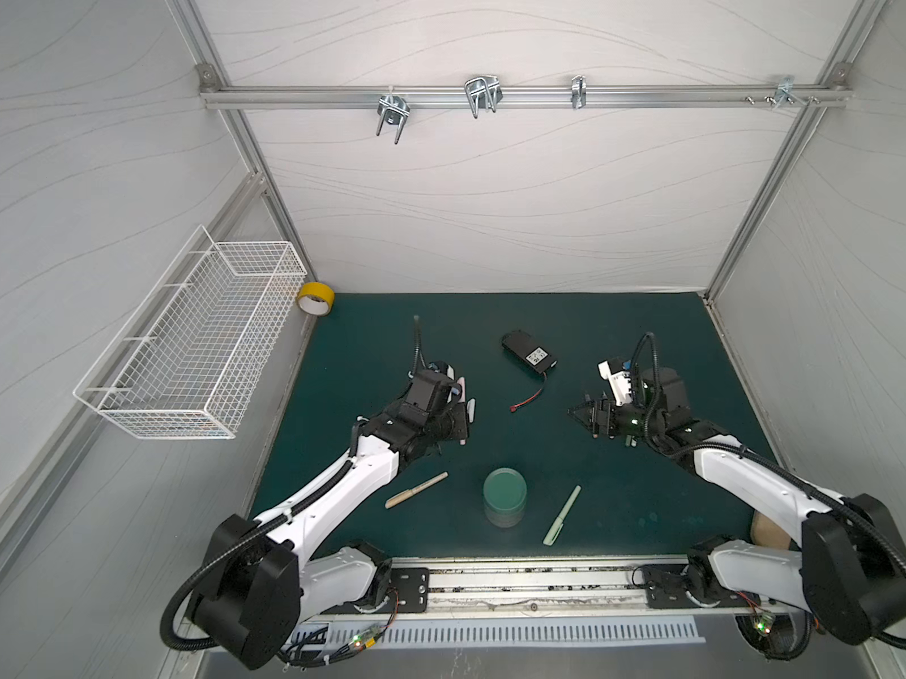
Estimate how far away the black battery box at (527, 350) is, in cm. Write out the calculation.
Endpoints: (505, 331), (549, 369)
True size ≈ 15.9 cm
Size in the image = √((549 − 505)² + (369 − 331)²) = 58 px
Focal length ≈ 410 px
Depth = focal length × true size ÷ size in the image = 410 × 15.9 ÷ 58 = 112.4 cm
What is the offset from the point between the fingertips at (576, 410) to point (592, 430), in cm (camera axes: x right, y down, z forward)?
1.4, 2.1, -8.4
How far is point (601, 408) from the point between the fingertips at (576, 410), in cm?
9.0
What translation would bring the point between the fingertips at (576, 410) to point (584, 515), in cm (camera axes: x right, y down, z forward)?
1.4, 21.0, -1.3
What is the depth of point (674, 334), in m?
1.159
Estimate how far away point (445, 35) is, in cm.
76.7
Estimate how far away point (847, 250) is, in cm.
80.2
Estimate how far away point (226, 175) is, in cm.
86.1
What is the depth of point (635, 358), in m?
0.757
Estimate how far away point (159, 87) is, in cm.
69.7
